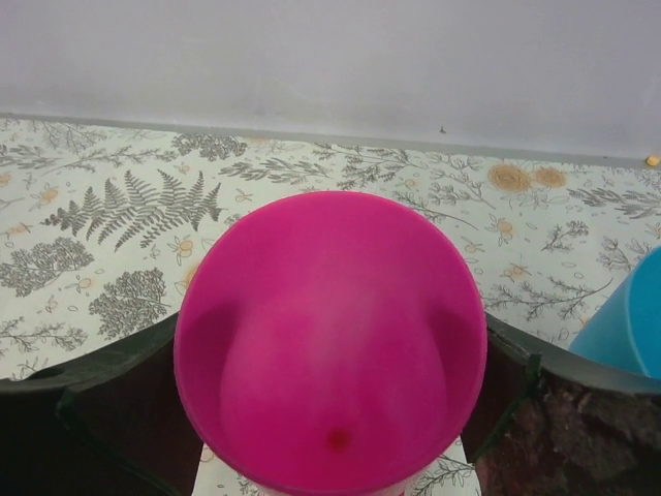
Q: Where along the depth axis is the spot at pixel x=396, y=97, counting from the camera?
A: roughly 410mm
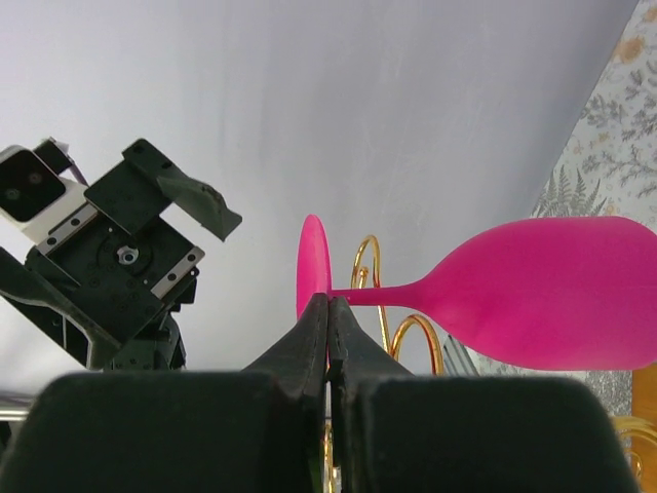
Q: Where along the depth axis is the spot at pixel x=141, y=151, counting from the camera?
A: roughly 298mm
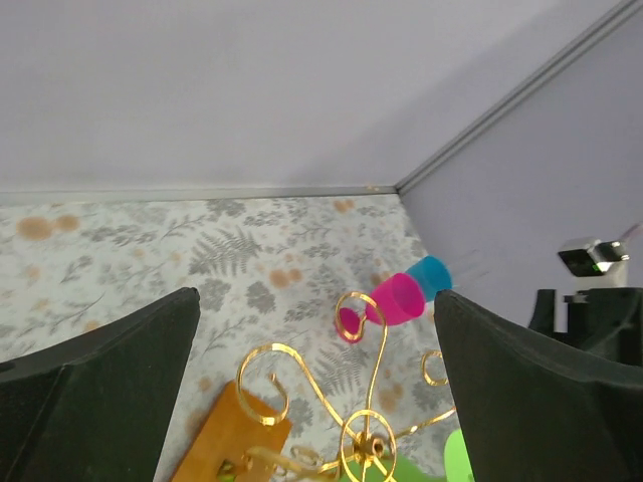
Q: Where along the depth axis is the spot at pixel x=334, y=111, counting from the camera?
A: roughly 698mm
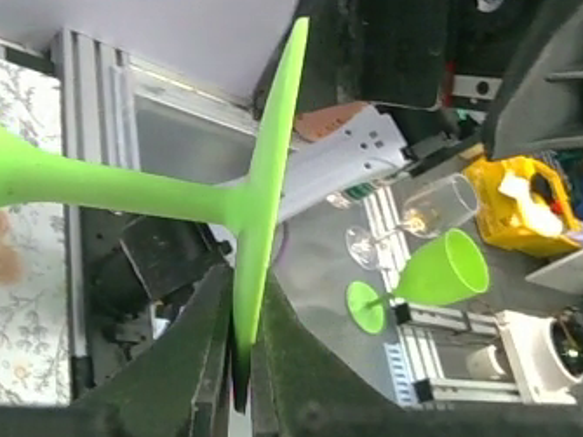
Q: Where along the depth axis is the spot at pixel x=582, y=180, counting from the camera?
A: roughly 4148mm
